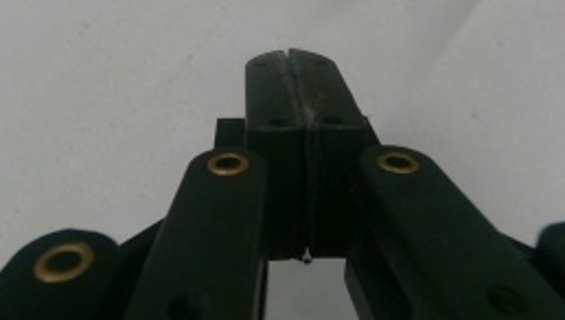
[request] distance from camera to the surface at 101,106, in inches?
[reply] Around 5.9 inches.
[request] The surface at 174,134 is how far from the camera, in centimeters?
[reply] Around 14.1 centimeters.
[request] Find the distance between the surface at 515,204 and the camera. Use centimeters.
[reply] Around 11.3 centimeters.
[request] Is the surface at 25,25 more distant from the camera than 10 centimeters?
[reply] Yes.
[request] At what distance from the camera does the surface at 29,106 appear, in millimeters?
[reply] Around 158 millimeters.
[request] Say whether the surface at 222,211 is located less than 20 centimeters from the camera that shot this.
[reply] Yes.
